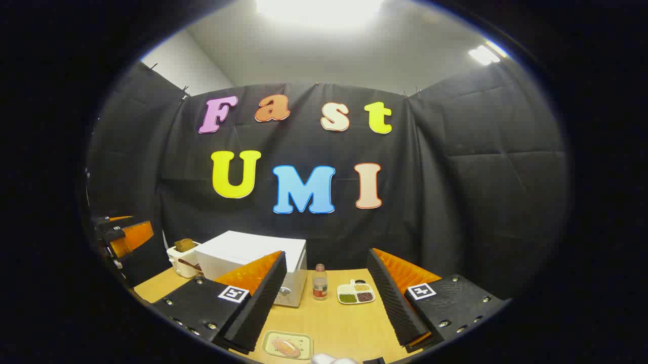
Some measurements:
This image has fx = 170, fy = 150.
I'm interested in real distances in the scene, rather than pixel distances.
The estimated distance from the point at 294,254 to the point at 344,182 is 54 cm.
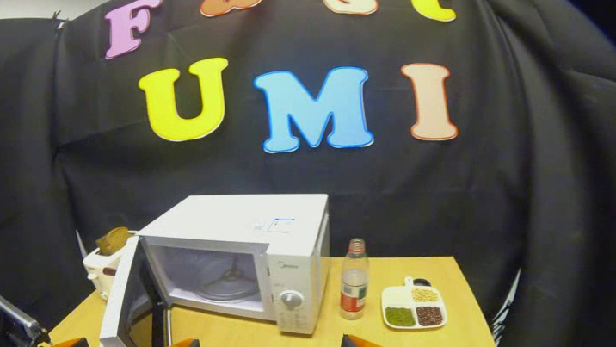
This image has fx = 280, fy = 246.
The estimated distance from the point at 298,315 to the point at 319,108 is 66 cm.
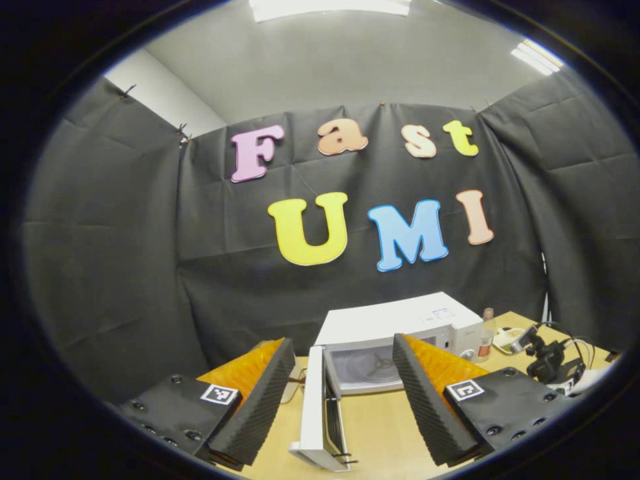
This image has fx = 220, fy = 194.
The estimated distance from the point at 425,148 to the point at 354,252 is 78 cm.
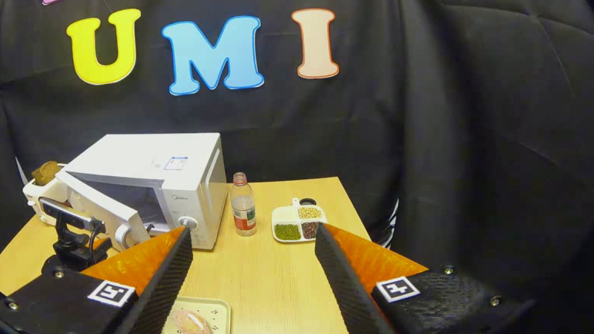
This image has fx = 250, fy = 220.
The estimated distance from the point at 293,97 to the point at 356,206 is 63 cm.
